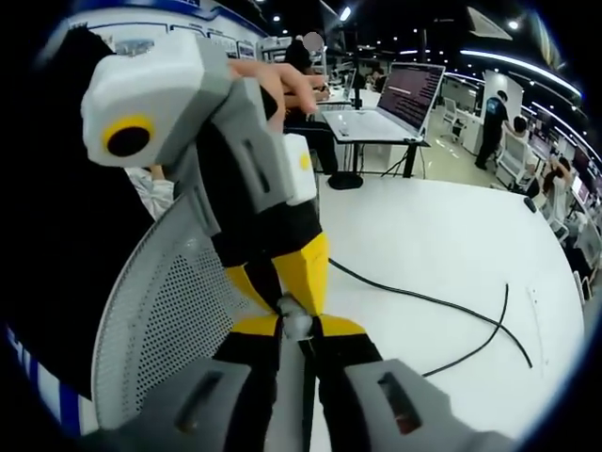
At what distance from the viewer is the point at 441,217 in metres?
0.433

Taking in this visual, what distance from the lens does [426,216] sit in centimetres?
43.9

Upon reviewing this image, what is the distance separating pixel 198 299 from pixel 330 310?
209mm

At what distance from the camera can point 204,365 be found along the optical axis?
52 millimetres

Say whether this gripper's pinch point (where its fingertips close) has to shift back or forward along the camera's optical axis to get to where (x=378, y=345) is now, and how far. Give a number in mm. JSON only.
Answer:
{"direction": "forward", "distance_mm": 123}

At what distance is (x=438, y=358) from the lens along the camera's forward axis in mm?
207

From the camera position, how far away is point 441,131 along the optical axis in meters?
3.206

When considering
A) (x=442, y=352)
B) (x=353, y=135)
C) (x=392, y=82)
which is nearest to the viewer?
(x=442, y=352)

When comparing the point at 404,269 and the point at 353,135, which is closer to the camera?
the point at 404,269

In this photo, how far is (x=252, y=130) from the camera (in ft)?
0.250

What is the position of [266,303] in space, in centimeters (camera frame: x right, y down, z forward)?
(-2.1, 4.7, 11.6)

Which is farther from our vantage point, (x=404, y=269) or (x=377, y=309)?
(x=404, y=269)

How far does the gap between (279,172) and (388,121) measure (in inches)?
26.13

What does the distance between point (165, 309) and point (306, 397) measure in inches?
8.79

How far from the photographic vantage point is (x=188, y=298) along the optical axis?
0.519 feet

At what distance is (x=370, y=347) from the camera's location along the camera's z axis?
0.230 ft

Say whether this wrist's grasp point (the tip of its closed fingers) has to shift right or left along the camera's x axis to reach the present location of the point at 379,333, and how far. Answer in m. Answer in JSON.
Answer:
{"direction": "right", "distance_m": 0.120}

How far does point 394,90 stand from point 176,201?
756 mm

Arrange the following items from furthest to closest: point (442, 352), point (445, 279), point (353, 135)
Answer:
1. point (353, 135)
2. point (445, 279)
3. point (442, 352)

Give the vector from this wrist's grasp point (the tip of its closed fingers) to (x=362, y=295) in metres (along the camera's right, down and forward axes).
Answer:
(0.103, 0.053, 0.188)

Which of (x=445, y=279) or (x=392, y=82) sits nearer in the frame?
(x=445, y=279)

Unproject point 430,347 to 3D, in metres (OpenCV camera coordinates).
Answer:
(0.210, 0.193, 0.225)

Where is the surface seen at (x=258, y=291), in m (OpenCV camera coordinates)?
(-0.025, 0.038, 0.114)

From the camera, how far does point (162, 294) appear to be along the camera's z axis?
0.441 ft

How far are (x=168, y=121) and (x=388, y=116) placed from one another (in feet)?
2.398

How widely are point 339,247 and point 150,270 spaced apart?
33.4 cm

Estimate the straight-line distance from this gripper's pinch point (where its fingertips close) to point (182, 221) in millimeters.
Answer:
146
